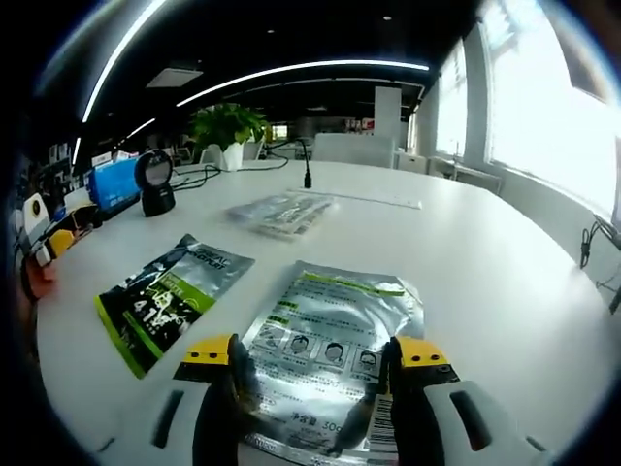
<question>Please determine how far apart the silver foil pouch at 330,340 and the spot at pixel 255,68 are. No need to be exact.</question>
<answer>462 centimeters</answer>
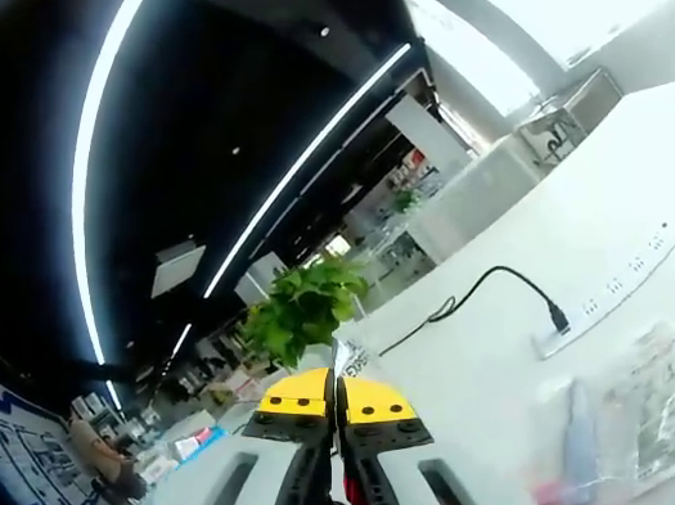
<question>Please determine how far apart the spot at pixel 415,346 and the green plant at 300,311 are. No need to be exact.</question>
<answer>28 centimeters</answer>
